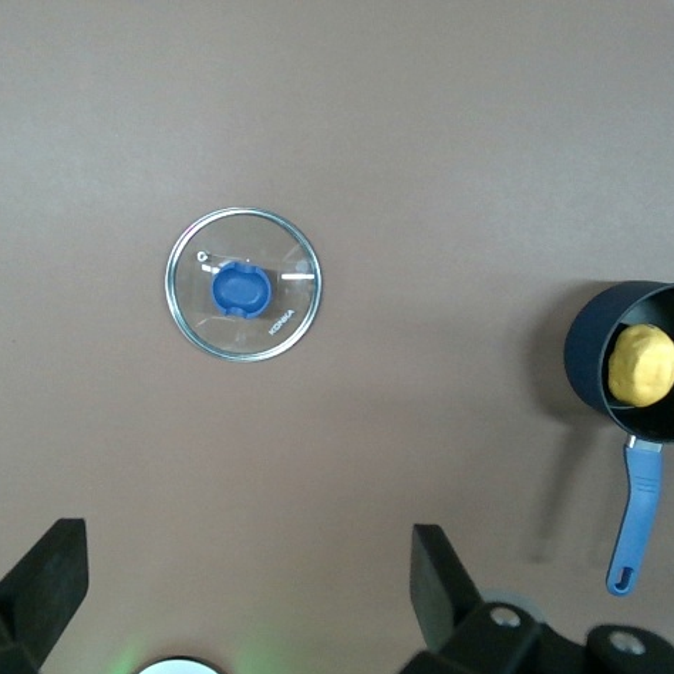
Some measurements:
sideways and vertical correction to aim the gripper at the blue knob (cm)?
3.5 left and 8.7 up
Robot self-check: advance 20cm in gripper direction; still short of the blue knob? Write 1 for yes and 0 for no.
1
